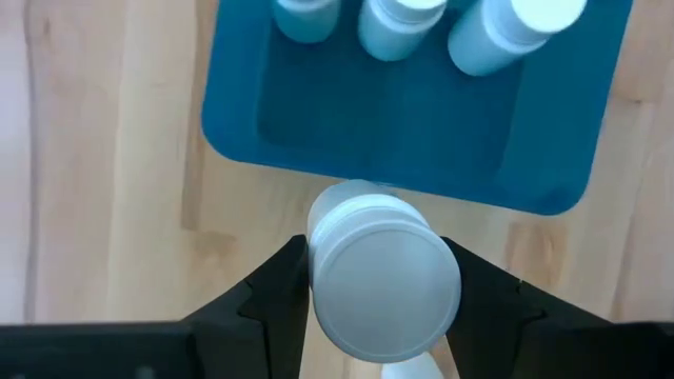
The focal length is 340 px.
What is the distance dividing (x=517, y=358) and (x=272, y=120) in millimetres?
213

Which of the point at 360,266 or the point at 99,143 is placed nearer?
the point at 360,266

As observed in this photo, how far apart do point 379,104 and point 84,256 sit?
0.242 metres

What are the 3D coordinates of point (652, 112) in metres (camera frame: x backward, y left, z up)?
(-0.255, -0.236, 0.061)

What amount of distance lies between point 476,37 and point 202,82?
180 millimetres

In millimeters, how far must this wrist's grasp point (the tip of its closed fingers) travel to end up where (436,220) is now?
159

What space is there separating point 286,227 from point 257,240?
0.024m

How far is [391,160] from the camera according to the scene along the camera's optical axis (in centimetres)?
24.7

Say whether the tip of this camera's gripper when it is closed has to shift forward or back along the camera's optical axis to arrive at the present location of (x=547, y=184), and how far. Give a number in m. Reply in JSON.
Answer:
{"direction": "forward", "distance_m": 0.086}

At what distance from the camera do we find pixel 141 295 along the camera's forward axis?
0.253 metres

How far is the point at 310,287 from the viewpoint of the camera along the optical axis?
0.091 meters

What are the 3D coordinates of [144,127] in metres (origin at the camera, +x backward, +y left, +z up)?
(-0.240, 0.138, 0.046)

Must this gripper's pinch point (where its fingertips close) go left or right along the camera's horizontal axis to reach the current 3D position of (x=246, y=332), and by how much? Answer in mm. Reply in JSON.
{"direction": "left", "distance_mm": 25}

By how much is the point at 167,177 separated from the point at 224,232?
0.056 meters

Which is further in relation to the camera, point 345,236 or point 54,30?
point 54,30

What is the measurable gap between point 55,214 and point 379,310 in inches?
10.57

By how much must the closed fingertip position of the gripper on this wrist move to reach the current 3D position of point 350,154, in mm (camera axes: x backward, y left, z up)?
(-136, 3, 47)

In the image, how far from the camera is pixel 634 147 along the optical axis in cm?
25.7

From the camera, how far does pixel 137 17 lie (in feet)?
0.765

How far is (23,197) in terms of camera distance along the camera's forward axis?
240 mm

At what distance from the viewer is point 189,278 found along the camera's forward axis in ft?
0.828

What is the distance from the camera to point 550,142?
0.660 ft

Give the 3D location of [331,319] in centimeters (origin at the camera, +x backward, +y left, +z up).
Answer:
(-8.2, 0.2, -3.0)

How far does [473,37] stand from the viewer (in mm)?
190
